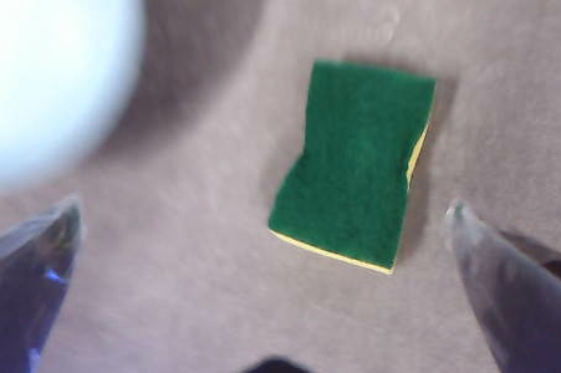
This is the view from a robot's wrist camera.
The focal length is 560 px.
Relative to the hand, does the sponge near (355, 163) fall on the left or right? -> I'd say right.
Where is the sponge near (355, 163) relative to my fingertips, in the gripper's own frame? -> Shift 46 mm right, 59 mm down and 144 mm forward.
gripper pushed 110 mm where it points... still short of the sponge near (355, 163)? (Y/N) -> Y
